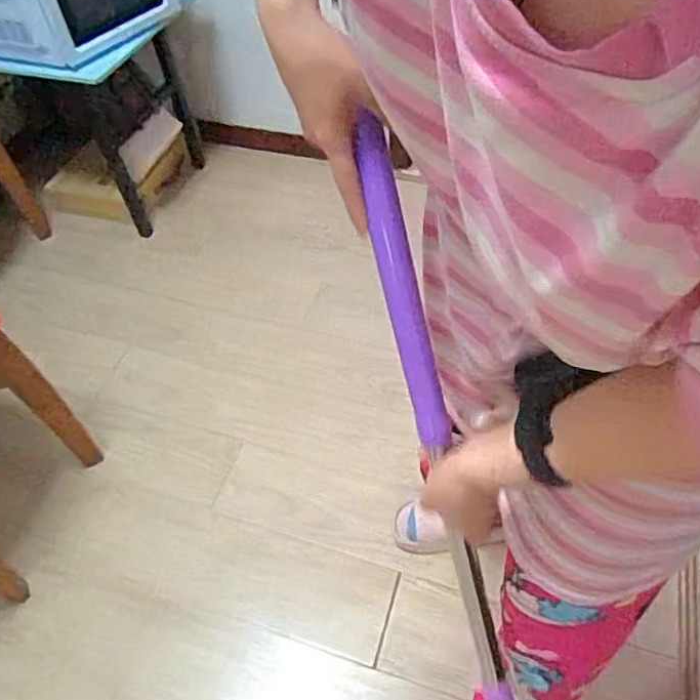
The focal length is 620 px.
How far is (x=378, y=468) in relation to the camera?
1.331 m

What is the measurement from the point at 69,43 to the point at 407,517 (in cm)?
122.5

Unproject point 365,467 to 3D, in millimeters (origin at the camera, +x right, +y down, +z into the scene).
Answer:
(33, 252, 1344)

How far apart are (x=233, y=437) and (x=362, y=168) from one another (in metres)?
1.104

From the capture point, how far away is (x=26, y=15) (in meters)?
1.280

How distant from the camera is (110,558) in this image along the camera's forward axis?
135.3cm

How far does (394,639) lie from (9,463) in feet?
2.837

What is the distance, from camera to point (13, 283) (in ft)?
5.484

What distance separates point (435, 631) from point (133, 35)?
4.750 ft

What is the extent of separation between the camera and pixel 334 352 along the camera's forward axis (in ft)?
5.234

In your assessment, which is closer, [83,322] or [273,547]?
[273,547]

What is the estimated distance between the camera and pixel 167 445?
1.500 meters

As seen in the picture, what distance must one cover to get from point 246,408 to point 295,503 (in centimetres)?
32.4

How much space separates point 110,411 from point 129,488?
0.207 metres

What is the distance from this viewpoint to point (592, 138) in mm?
194

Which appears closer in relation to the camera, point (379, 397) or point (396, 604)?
point (396, 604)

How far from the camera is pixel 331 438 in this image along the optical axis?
4.659ft

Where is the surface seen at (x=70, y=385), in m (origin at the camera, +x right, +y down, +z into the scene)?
(-0.685, 0.086, 1.529)

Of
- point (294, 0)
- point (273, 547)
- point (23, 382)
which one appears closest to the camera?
point (294, 0)

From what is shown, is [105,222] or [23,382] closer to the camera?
[23,382]

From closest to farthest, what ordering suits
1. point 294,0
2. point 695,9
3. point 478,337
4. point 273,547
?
1. point 695,9
2. point 294,0
3. point 478,337
4. point 273,547

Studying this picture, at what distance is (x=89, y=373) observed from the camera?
1.567m

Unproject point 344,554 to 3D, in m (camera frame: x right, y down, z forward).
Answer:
(-0.010, 0.401, 1.237)
